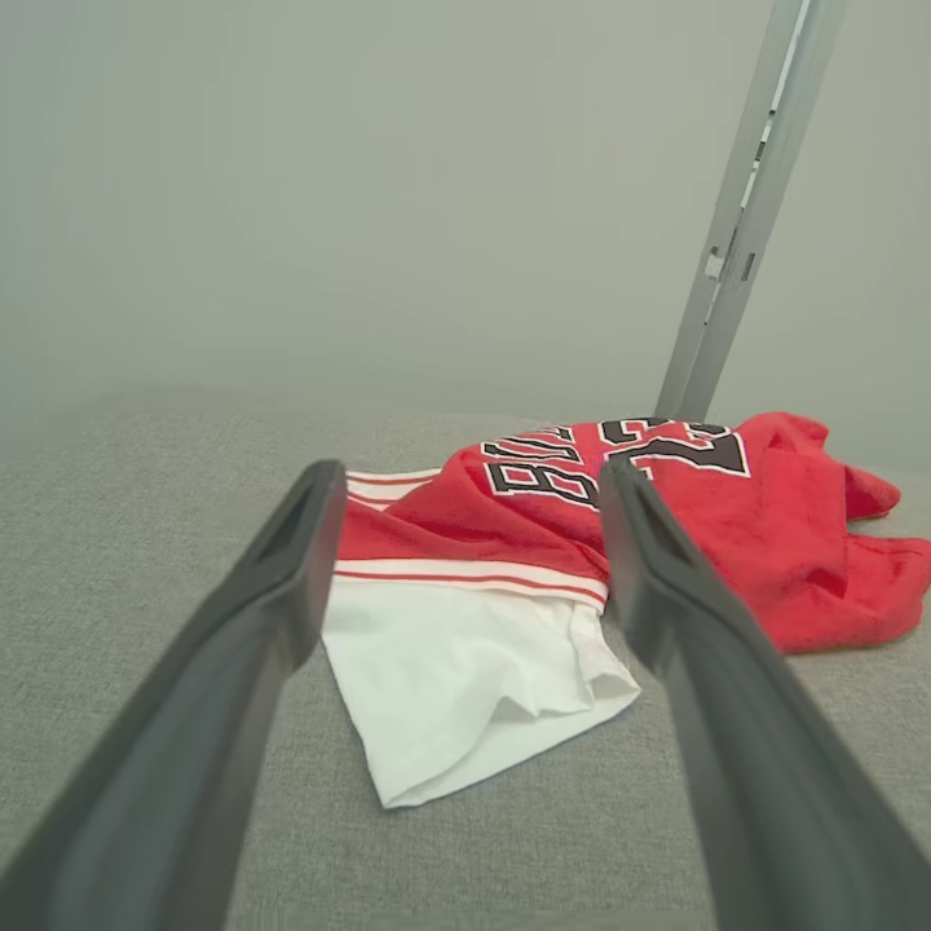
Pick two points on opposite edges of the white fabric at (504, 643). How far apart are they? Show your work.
True span ≈ 12.2 cm
Edge pixels: (345, 703), (596, 610)
Apparent span = √((596 − 345)² + (703 − 610)²) = 268 px
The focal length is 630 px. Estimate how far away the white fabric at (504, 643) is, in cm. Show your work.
Distance = focal length × true span ÷ apparent span = 630 × 12.2 ÷ 268 = 28.7 cm
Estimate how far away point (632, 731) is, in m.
0.262
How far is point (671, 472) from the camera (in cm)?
34.2
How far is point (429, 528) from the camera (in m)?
0.331
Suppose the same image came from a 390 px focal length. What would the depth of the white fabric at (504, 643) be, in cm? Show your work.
Distance = focal length × true span ÷ apparent span = 390 × 12.2 ÷ 268 = 17.8 cm
